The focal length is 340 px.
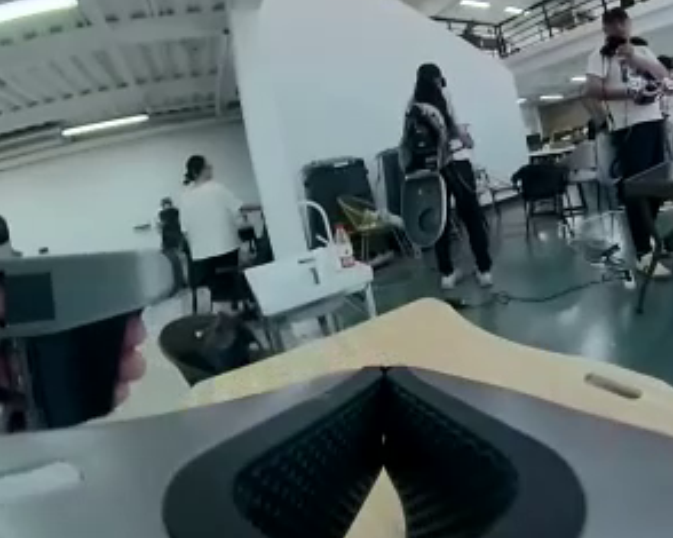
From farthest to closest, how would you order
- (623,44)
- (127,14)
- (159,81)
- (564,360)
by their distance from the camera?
1. (159,81)
2. (127,14)
3. (623,44)
4. (564,360)

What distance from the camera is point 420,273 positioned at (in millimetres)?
2707

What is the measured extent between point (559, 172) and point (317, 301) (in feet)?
7.591

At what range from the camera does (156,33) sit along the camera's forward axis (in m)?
2.422

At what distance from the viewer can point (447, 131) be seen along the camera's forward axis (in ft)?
5.937

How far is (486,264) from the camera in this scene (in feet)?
6.797

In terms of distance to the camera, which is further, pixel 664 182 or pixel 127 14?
pixel 127 14

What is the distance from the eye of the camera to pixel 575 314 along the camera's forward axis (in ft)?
4.938

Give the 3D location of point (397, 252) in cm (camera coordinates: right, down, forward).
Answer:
(55.9, -14.2, 319.1)

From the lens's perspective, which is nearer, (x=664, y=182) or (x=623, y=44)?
(x=664, y=182)

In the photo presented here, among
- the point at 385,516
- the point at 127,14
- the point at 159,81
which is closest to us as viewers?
the point at 385,516

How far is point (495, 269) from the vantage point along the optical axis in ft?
8.051

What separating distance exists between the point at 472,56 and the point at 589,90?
2.972 metres

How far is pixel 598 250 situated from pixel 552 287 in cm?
68.8

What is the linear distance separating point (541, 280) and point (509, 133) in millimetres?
3098

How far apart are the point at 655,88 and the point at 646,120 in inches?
7.80

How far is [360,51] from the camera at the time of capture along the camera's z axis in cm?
311.6

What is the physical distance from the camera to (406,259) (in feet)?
10.256

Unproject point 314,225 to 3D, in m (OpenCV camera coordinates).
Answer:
(-0.190, -0.367, 2.957)

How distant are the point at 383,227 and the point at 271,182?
93.9cm

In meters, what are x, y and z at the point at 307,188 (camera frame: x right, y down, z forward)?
(-0.253, -0.673, 2.902)

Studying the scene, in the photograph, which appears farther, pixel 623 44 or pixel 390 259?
pixel 390 259

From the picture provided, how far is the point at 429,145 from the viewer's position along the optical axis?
5.929 ft
